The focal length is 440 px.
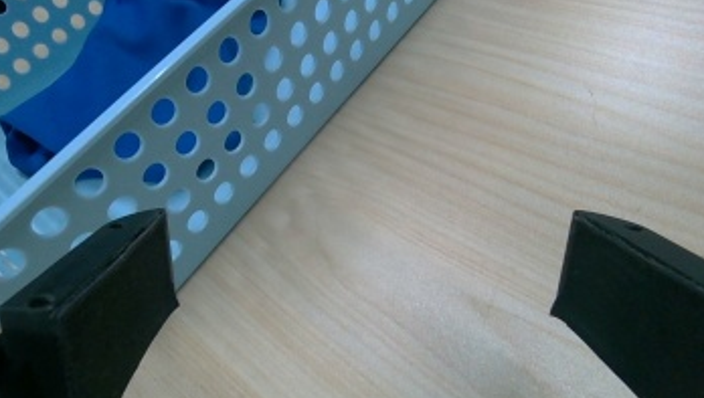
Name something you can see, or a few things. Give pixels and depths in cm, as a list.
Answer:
- cloth (128, 37): 20.0 cm

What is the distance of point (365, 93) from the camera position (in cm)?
21.7

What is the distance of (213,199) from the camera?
16.6 cm

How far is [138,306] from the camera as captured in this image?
0.075 meters

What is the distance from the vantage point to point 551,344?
143 mm

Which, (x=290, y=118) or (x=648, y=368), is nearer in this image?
(x=648, y=368)

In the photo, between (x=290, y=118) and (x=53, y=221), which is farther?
(x=290, y=118)

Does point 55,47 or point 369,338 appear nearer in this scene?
point 369,338

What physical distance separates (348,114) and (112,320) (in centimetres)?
16.1

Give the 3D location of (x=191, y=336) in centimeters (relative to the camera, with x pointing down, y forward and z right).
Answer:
(5.3, 16.6, -6.2)

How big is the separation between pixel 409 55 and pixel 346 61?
0.043 meters

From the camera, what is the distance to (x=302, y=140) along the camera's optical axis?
198mm

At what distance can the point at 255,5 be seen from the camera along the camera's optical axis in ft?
0.460

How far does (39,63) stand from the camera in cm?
26.2

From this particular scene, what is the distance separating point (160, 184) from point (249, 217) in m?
0.053

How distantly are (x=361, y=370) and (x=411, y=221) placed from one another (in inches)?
2.35

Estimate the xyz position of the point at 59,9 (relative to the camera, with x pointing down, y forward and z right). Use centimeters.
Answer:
(-11.9, 26.0, -18.2)

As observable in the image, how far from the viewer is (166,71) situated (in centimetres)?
12.0
